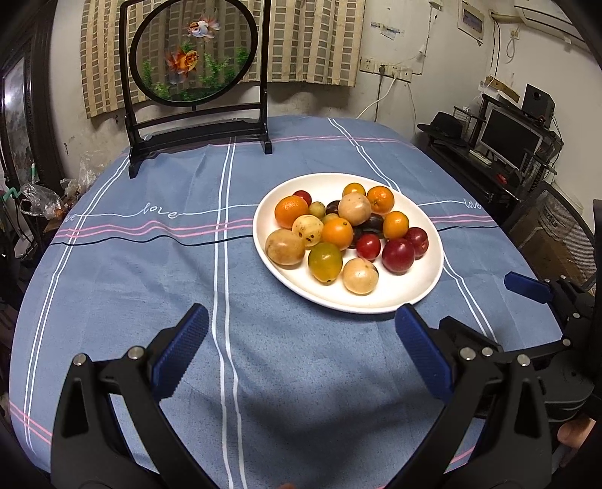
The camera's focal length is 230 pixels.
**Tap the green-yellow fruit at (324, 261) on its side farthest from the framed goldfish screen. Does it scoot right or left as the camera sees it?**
left

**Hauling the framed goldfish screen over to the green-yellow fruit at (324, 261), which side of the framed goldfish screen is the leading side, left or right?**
right

